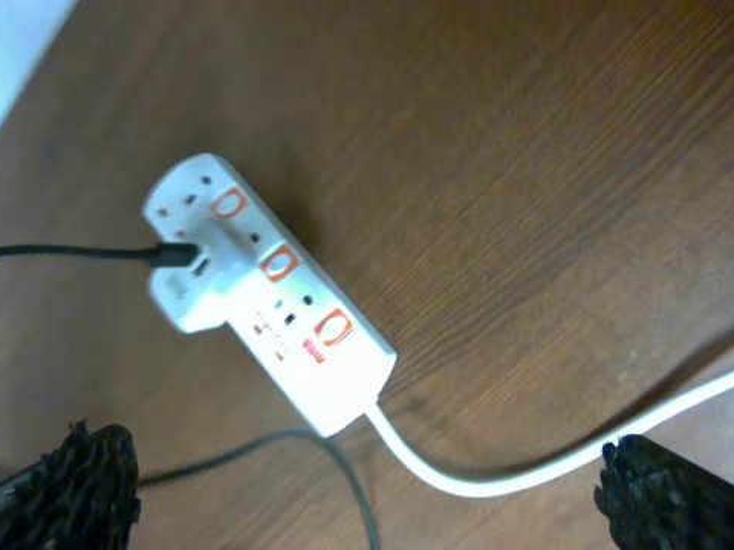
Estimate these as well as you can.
### Estimate the camera's range to the spot at (x=542, y=523). Give it in centimetres. A rough figure will do. Reply in plain English.
Looking through the camera, the spot at (x=542, y=523) is about 29 centimeters away.

### Along the viewing direction, how far away is the spot at (x=49, y=236) in centimetres? A rough figure will do. Reply in plain English.
The estimated depth of the spot at (x=49, y=236) from the camera is 43 centimeters.

### How far is the spot at (x=678, y=313) from me, looking through this camera in centimetres? A rough figure will do. Reply in plain English.
The image puts the spot at (x=678, y=313) at a depth of 26 centimeters.

### how far between the spot at (x=542, y=523) and the spot at (x=201, y=245)
Give it in centimetres. A rough figure will do. Reply in plain English.
The distance separating the spot at (x=542, y=523) and the spot at (x=201, y=245) is roughly 26 centimeters.

### I want to know how far the spot at (x=580, y=474) is from the camera. Give it in centimetres. A rough figure will do. Reply in plain English.
The spot at (x=580, y=474) is at a depth of 28 centimeters.

### Can you tell how far the spot at (x=721, y=402) is from the camera in centimetres? A rough figure will do. Reply in plain English.
The distance between the camera and the spot at (x=721, y=402) comes out to 26 centimeters.

### the depth at the spot at (x=669, y=46) in centimetres? A rough figure will do. Reply in plain English.
The spot at (x=669, y=46) appears at a camera distance of 26 centimeters.

### Estimate the distance from the camera to the spot at (x=201, y=245). Give it in centimetres. A rough figure will do. Reply in plain English.
In this image, the depth of the spot at (x=201, y=245) is roughly 30 centimeters.

